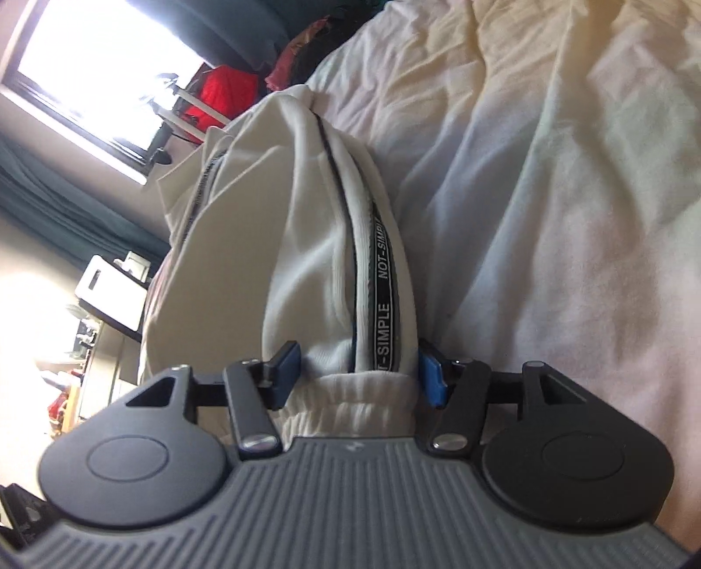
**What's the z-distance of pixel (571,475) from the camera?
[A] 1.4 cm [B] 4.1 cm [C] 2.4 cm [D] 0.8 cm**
B

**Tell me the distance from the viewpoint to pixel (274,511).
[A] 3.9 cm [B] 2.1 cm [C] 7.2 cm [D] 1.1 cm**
A

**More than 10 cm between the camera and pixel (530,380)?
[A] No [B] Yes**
A

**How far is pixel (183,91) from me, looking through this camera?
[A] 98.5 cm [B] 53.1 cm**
A

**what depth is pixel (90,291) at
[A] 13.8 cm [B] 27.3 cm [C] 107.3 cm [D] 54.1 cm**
C

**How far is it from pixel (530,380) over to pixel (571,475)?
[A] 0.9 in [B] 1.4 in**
B

